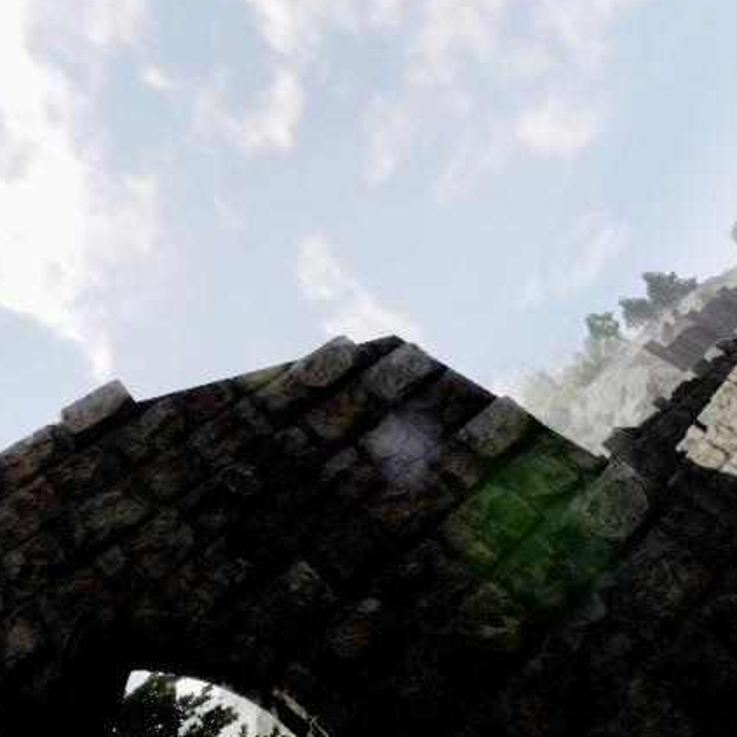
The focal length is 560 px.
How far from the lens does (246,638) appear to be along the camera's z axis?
3438mm

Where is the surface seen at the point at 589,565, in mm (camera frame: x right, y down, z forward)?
(1446, 1309, 3742)

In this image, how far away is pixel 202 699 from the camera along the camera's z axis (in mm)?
11237

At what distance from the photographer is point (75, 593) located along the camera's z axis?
3686 millimetres

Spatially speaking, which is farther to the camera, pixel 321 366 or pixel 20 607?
pixel 321 366

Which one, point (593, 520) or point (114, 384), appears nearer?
point (593, 520)

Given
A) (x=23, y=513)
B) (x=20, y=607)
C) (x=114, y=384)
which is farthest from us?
(x=114, y=384)

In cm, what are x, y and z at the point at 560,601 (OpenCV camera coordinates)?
(121, 150, 360)

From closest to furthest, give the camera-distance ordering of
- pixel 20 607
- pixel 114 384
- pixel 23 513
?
1. pixel 20 607
2. pixel 23 513
3. pixel 114 384

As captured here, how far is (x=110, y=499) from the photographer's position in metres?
4.15

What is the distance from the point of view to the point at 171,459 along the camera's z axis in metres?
4.37

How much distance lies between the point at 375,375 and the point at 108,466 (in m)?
2.32

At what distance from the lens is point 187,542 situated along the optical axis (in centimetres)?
391

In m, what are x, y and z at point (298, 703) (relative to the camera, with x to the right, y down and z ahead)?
(-0.43, 2.03, 3.25)

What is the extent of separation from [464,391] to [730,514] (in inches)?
318

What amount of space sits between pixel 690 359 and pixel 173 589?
43.4m

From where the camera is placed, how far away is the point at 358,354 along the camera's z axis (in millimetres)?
4954

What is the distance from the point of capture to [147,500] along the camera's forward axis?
13.6 feet

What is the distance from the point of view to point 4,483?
4269 mm

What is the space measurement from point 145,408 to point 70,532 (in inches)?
46.5

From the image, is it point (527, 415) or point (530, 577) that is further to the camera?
point (527, 415)

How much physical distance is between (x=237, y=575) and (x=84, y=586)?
1.10 meters

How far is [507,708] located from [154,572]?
96.5 inches
